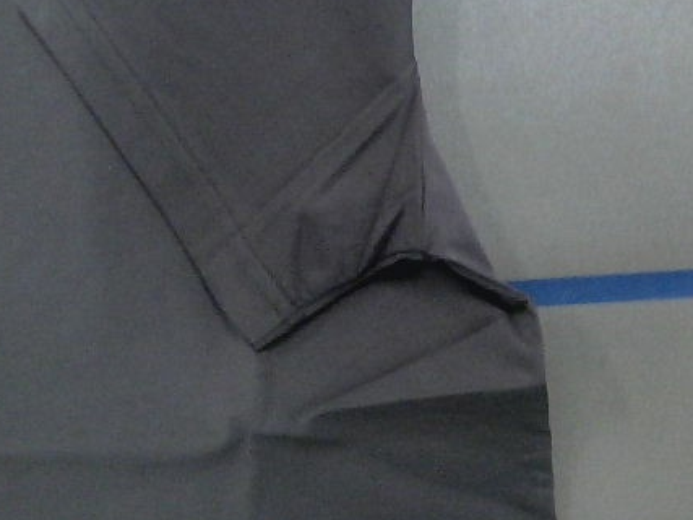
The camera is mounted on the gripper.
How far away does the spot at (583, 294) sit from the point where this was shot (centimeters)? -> Looks like 26.3 cm.
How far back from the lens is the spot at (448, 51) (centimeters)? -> Close to 27.7 cm.
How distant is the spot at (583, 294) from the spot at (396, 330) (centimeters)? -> 6.7 cm or so.
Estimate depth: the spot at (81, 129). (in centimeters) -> About 30.0 cm.
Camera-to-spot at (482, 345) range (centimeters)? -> It's 26.0 cm away.
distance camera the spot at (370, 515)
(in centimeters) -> About 27.1 cm.
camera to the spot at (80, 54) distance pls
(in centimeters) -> It's 30.2 cm away.
